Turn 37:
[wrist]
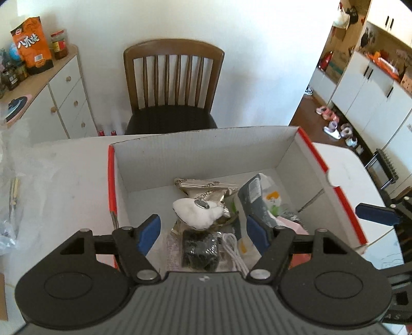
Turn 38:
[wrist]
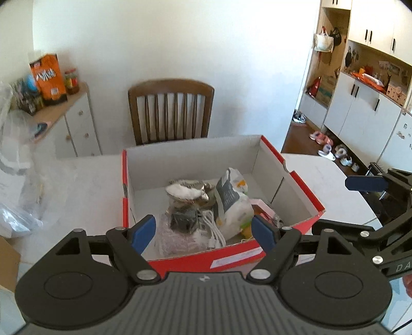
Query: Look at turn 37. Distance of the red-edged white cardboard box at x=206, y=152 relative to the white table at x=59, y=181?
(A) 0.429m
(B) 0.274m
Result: (B) 0.274m
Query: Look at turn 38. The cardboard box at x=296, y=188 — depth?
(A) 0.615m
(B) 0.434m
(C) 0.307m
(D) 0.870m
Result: (C) 0.307m
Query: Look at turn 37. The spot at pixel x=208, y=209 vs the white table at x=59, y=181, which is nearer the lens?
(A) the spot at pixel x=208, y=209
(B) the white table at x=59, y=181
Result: (A) the spot at pixel x=208, y=209
